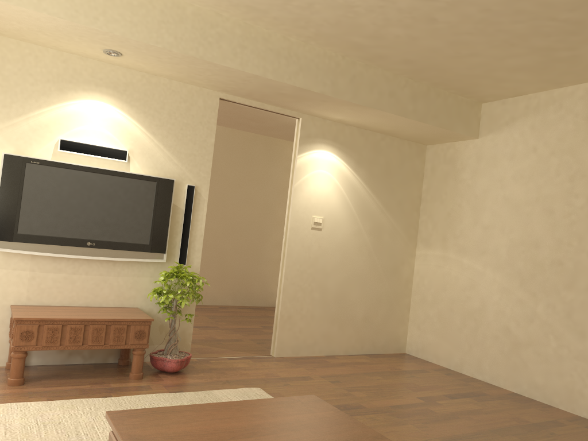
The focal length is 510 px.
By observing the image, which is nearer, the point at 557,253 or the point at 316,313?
the point at 557,253

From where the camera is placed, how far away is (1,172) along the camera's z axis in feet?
12.9

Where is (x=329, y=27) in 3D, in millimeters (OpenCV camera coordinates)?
(291, -1563, 4131)

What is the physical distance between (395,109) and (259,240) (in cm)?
437

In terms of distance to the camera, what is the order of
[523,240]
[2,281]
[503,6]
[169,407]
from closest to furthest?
1. [169,407]
2. [503,6]
3. [2,281]
4. [523,240]

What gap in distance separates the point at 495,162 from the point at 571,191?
93 centimetres

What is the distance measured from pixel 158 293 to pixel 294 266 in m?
1.53

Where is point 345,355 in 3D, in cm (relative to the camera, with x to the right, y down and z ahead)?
(59, 154, 583)

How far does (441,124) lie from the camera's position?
17.7ft

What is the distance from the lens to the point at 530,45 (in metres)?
4.05

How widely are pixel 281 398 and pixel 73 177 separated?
8.90ft

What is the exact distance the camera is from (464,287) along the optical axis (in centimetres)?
566

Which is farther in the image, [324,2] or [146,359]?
[146,359]

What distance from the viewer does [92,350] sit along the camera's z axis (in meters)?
4.41

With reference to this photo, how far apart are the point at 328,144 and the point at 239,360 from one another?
2.47 metres

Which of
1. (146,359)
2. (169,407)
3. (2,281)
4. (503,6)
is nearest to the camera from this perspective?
(169,407)

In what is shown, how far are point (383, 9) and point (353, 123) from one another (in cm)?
200

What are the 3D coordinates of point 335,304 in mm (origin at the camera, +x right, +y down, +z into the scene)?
(469, 941, 5736)

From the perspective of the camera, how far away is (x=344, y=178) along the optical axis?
5745 millimetres

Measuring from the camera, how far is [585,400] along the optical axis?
4.42 metres

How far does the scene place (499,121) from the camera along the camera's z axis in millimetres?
5499

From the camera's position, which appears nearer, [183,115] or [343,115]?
[183,115]

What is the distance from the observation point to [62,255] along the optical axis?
13.7ft
